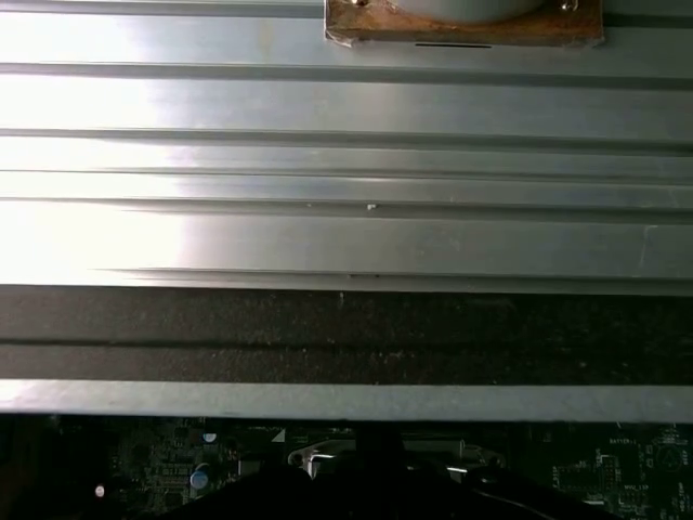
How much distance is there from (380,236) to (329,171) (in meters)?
0.047

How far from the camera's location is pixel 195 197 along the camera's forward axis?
241 millimetres

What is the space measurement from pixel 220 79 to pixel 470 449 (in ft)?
0.786

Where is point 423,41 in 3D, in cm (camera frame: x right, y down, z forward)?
(4.5, -13.2, 25.1)

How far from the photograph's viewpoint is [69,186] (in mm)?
240

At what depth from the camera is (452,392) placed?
0.062 metres

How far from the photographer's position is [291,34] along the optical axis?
0.818 ft

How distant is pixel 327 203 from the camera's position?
0.795ft

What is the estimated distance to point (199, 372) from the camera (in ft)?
0.203

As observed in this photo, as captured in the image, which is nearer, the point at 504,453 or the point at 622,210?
the point at 504,453

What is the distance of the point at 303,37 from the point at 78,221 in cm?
16.7

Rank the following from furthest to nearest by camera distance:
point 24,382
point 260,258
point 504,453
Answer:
point 260,258
point 504,453
point 24,382

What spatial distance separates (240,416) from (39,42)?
0.954ft

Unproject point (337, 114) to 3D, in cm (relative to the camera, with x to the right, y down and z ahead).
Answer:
(-0.6, -8.7, 24.6)

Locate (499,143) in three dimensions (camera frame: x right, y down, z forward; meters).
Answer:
(0.088, -0.070, 0.246)

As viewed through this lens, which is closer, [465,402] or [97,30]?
[465,402]

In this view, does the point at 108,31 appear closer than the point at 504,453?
No

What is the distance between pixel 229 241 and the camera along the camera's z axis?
0.240m

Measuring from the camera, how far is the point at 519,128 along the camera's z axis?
0.811 ft

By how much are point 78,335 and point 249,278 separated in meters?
0.180

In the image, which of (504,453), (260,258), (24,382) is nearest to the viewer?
(24,382)

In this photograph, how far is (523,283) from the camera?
24.2 cm

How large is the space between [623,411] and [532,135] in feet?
0.719
